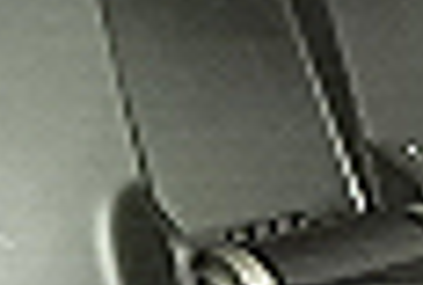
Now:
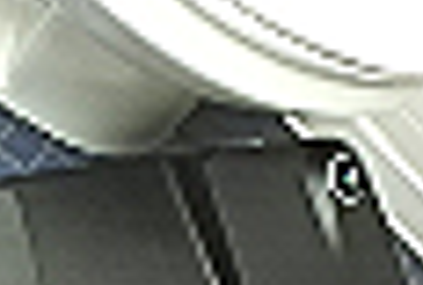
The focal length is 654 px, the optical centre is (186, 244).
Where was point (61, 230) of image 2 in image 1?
[141, 10]
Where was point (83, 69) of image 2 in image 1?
out of view
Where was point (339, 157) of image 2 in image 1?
out of view
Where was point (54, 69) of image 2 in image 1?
out of view
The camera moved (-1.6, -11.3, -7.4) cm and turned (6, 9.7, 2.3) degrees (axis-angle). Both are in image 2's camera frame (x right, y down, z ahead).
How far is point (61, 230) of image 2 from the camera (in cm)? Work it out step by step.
Same point in image 1: (141, 10)
Lens distortion: small
With the camera's turn undone = (141, 10) rotated by (-6, -9.7, -2.3) degrees = (22, 84)
Parallax in y = 84 - 230 = -146 px
Pixels from centre = 84 - 244 = -160 px
Depth = (focal length * move down - pixels from centre * move ahead) / parallax = (654 * (-11.3) - (-160) * (-7.4)) / (-146) = (-7390.2 - 1184) / (-146) = -8574.2 / (-146) = 58.7 cm
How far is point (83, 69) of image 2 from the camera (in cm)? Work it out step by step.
Same point in image 1: out of view, so can't triangulate
Depth by eye ~ 72.9 cm
